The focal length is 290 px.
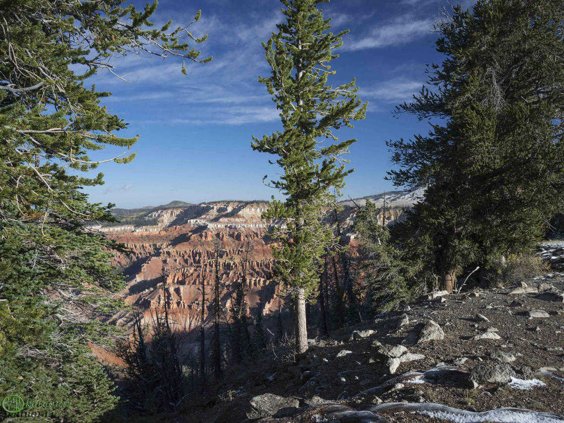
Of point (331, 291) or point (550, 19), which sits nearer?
point (550, 19)

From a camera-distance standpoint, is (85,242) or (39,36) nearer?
(39,36)

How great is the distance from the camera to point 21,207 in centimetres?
686

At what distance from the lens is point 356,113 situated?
9.32 meters

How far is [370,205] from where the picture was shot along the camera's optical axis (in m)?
19.6

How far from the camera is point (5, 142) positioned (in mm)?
5496

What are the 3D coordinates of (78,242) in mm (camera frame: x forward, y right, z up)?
(8300, -5693, -870)

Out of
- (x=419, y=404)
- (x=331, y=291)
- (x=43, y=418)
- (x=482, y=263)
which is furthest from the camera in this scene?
(x=331, y=291)

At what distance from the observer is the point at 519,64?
11339 millimetres

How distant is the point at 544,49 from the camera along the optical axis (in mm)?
10388

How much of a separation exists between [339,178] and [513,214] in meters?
7.11

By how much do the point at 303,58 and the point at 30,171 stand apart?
8.25 m

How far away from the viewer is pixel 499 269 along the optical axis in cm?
1203

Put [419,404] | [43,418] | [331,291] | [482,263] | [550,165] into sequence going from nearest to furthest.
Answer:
[419,404] → [43,418] → [550,165] → [482,263] → [331,291]

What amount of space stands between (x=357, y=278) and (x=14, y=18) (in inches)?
1124

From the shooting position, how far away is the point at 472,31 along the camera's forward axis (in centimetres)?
1199

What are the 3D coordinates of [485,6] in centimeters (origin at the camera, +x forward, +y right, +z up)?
(1133, 815, 821)

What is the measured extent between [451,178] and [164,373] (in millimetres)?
26688

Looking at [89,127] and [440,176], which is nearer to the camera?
[89,127]

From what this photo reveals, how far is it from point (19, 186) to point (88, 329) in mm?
5025

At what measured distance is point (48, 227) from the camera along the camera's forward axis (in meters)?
7.72

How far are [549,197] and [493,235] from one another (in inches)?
86.0

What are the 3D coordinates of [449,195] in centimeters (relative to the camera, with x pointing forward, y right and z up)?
(1244, 735, 71)
